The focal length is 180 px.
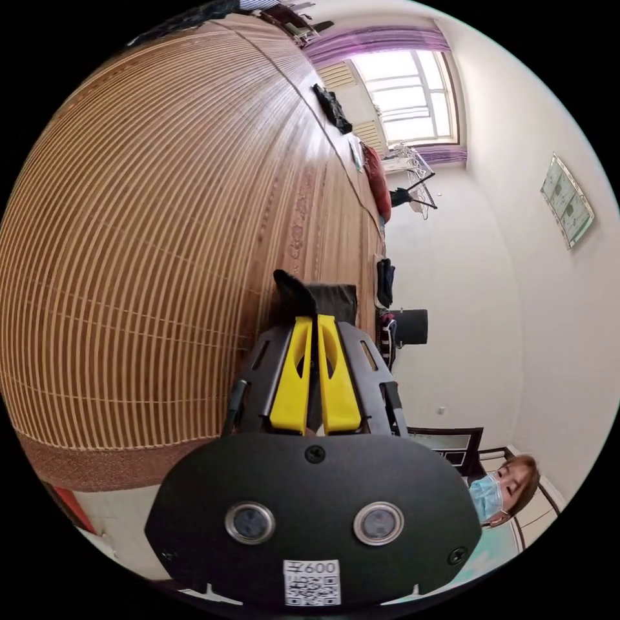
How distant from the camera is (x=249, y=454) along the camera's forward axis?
0.149 ft

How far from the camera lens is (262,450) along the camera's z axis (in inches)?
1.85

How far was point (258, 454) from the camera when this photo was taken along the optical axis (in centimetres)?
4.6

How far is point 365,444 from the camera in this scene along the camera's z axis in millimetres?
49

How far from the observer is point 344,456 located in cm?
4.6

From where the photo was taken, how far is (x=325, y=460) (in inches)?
1.77

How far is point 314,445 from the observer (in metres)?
0.049

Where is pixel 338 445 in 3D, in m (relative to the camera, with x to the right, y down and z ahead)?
(0.008, 0.042, 0.049)

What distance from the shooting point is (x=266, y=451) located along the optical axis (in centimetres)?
4.7

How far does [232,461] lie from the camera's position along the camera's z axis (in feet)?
0.140
